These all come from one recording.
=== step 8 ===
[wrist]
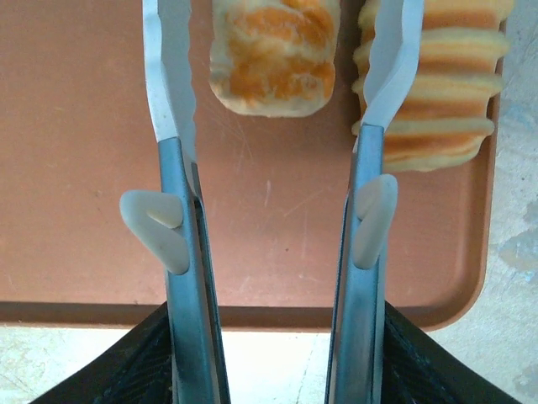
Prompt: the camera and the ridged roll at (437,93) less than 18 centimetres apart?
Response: Yes.

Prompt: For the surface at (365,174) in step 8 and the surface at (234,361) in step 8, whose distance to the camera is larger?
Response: The surface at (234,361) in step 8.

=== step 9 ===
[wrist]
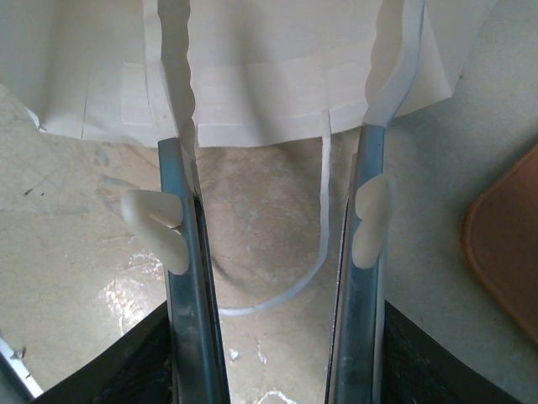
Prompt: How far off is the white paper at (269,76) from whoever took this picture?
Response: Approximately 21.0 centimetres.

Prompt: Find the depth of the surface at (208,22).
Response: Approximately 21.6 centimetres.

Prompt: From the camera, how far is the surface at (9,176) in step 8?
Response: Approximately 18.7 centimetres.

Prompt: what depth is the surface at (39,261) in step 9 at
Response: Approximately 19.0 centimetres.

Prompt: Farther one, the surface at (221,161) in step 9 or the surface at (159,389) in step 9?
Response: The surface at (221,161) in step 9.

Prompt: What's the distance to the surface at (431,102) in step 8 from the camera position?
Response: Approximately 14.5 centimetres.

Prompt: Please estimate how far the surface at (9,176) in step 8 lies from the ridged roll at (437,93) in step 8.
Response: Approximately 23.0 centimetres.

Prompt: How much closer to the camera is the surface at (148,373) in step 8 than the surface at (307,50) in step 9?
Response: 14.4 centimetres.

